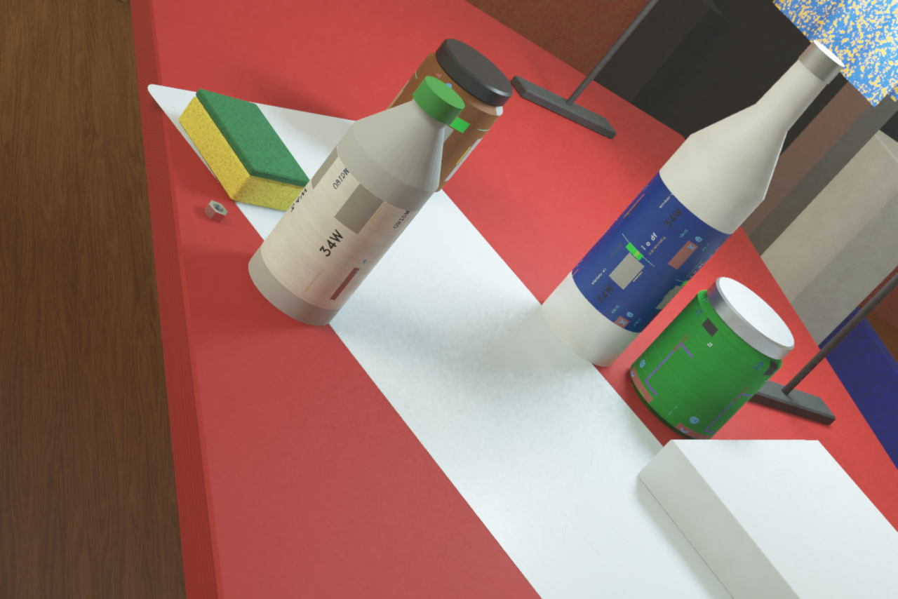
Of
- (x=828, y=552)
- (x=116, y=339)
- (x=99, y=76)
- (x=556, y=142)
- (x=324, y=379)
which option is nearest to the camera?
(x=324, y=379)

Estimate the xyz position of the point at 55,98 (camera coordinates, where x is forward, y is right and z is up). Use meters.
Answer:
(2.610, -0.691, 0.352)

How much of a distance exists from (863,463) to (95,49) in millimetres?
1891

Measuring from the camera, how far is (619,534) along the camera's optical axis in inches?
39.60

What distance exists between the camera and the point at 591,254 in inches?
46.99

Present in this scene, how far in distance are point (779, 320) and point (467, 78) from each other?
12.65 inches

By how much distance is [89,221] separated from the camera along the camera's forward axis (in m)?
2.372

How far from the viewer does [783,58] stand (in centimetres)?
347.4

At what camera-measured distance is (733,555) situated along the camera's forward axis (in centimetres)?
104.4

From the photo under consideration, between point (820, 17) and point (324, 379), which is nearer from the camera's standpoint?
point (324, 379)

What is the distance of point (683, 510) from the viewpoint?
1.070 metres

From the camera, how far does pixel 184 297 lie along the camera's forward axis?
0.886 m

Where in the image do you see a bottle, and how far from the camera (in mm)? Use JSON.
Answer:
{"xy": [356, 206], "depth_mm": 909}

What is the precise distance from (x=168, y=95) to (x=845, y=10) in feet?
2.343

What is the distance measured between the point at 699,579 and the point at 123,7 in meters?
2.377

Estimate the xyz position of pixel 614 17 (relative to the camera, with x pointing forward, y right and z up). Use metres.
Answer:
(4.362, 0.484, 0.825)

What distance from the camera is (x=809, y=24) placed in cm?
148.4

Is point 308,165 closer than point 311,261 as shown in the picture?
No

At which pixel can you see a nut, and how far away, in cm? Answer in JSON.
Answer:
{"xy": [215, 211], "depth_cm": 97.4}
